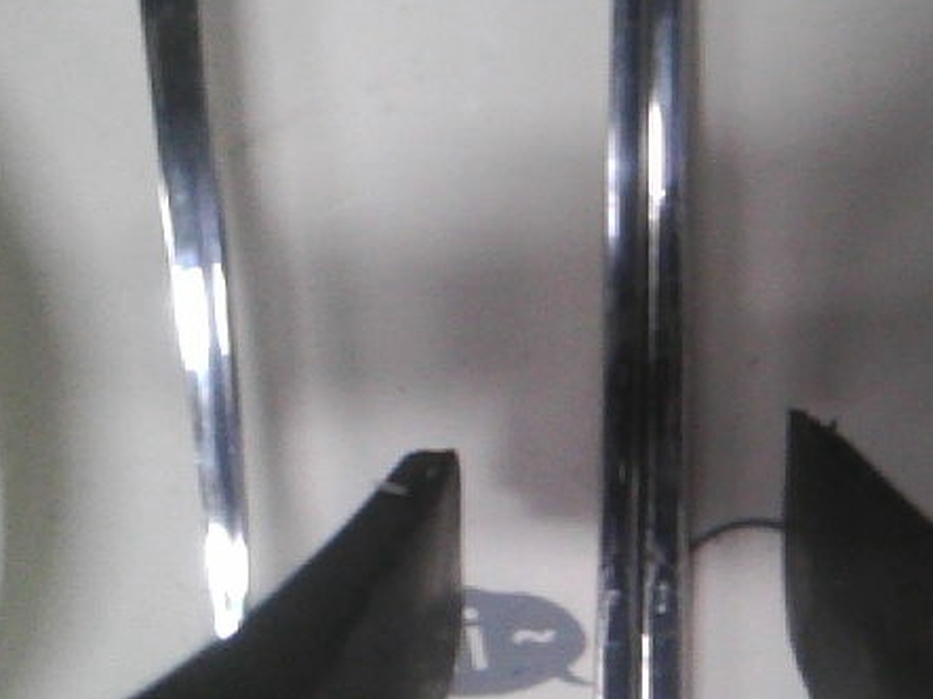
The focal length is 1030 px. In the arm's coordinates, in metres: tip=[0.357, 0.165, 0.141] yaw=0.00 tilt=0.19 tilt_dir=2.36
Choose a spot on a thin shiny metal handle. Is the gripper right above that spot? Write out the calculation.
Thin shiny metal handle: pixel (182, 74)
Going straight down, the gripper lands at: (653, 447)
Gap right in the image ~ -0.055 m
Gap up in the image ~ 0.050 m
Image right, in the arm's axes = (cos(yaw), sin(yaw)) = (cos(0.00), sin(0.00)) = (1.000, 0.000)
Image up, in the arm's axes = (-sin(yaw), cos(yaw)) = (0.000, 1.000)
Move = gap right * image right + gap up * image up = -0.055 * (1.000, 0.000) + 0.050 * (0.000, 1.000) = (-0.055, 0.050) m
New position = tip + move = (0.357, 0.165) + (-0.055, 0.050) = (0.302, 0.215) m
Distance to move = sqrt((-0.055)**2 + 0.050**2) = 0.074 m
Lined up (within 0.02 m)? 0.074 >= 0.02, so no
